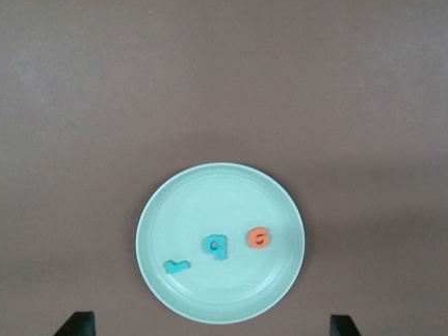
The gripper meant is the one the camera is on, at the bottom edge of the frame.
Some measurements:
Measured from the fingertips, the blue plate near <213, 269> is 34.3 centimeters away.
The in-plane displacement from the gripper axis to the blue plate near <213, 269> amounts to 2.2 centimeters to the left and 9.4 centimeters down.
